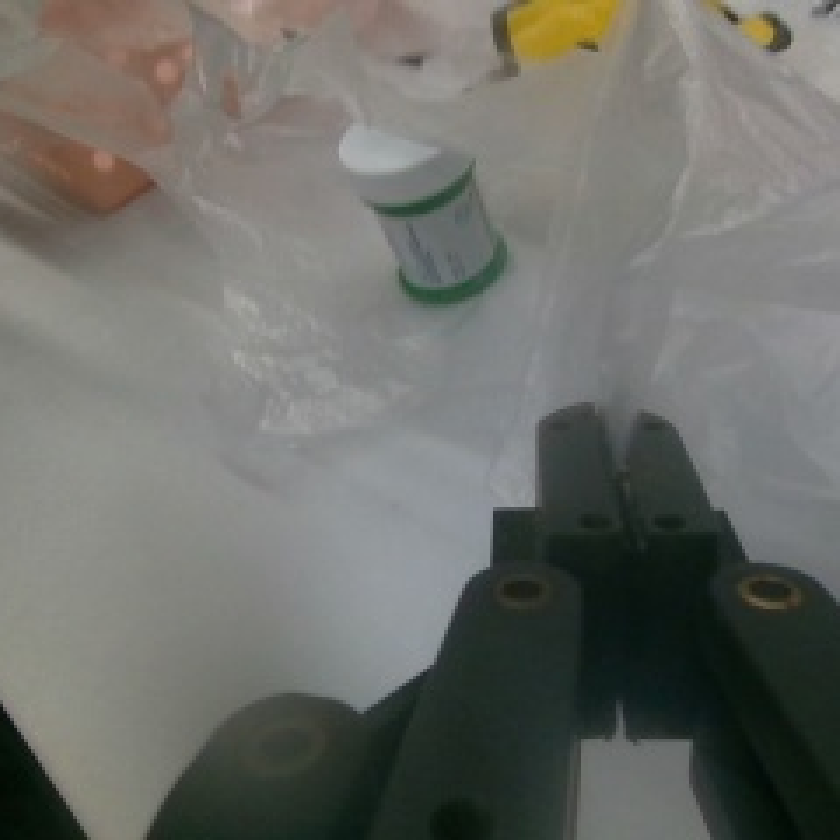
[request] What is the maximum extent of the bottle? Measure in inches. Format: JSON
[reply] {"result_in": 2.2}
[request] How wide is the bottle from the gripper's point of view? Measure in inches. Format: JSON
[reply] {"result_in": 1.3}
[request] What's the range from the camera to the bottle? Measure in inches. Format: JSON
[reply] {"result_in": 9.2}
